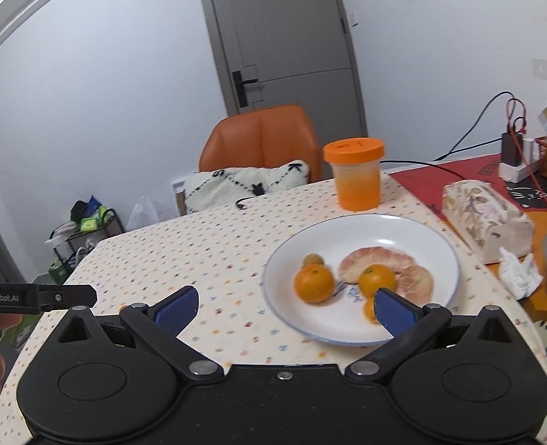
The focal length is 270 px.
[request] Tell me the distance between the spot at pixel (311, 39) and the spot at pixel (500, 254). Use centimetres. Return JSON.
[reply] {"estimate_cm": 173.2}
[request] Give me the depth of the spot at pixel (500, 254). Use centimetres. Return JSON.
[reply] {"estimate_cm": 22.1}
[request] The spot at pixel (390, 135) and the spot at pixel (204, 179): which one is nearer to the camera? Return JSON.
[reply] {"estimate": "spot at pixel (204, 179)"}
[request] between the spot at pixel (281, 165) and the spot at pixel (333, 18) which is further from camera
Return JSON.
[reply] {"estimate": "spot at pixel (333, 18)"}
[request] Depth-wise, which is further back, the spot at pixel (311, 39) or the spot at pixel (487, 135)? Return JSON.
[reply] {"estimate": "spot at pixel (311, 39)"}
